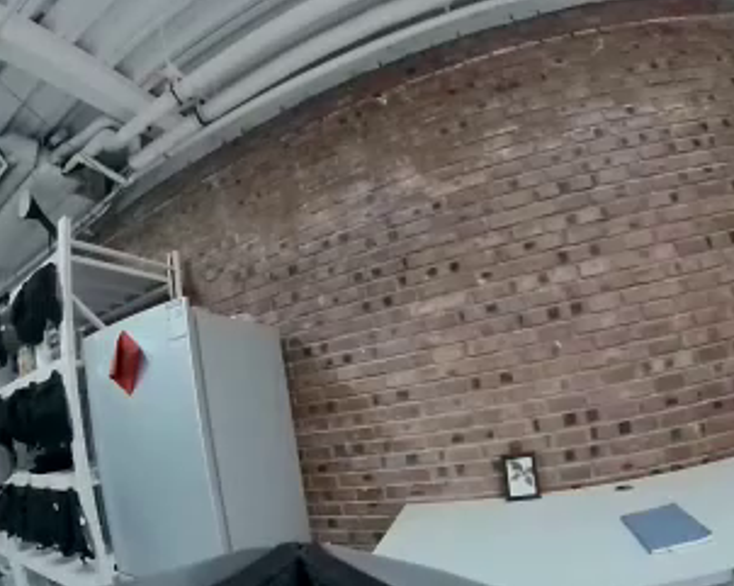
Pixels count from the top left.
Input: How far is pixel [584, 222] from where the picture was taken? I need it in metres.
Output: 1.169
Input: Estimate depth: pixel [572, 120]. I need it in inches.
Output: 48.7
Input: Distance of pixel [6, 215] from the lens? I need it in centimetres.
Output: 157.4
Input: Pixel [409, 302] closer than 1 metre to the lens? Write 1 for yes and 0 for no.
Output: 0
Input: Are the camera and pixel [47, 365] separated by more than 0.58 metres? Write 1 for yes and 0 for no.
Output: 1
